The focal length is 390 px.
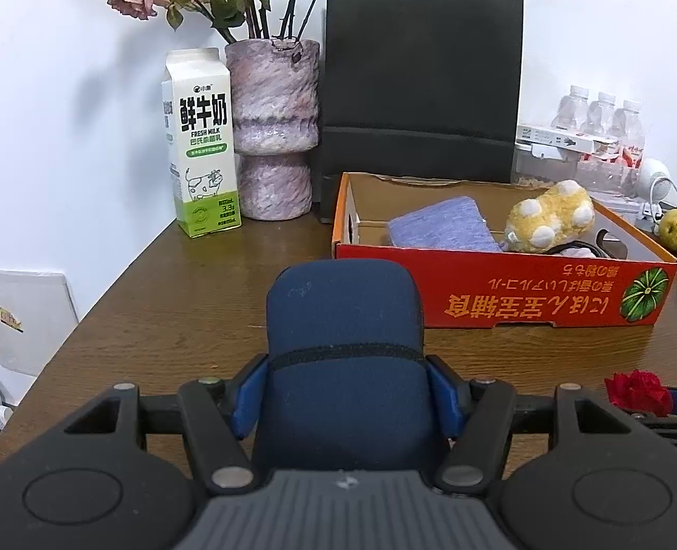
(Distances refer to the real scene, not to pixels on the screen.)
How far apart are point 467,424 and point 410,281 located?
9.8 cm

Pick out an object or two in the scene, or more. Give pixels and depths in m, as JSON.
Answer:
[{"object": "orange box", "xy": [509, 295], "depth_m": 0.286}, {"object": "navy case", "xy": [346, 326], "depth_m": 0.143}]

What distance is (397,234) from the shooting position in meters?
0.398

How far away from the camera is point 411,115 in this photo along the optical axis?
1.497 feet

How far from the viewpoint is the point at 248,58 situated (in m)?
0.410

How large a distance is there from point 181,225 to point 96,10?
1.438 feet

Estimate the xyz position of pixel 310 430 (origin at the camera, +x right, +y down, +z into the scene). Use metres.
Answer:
(-0.009, 0.048, 0.115)

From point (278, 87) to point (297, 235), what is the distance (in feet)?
0.603

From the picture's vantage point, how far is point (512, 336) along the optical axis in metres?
0.295

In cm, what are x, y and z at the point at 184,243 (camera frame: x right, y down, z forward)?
(-18.8, -3.8, 45.3)

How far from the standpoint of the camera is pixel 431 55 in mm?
420

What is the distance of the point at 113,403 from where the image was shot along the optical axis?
0.274 feet

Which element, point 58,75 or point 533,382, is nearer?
point 533,382

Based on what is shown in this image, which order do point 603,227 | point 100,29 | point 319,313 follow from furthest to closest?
point 100,29, point 603,227, point 319,313

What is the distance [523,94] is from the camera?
534 mm

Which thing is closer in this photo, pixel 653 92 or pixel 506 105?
pixel 506 105

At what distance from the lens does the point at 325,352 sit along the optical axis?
0.134 m

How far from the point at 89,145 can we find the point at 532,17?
2.577 ft
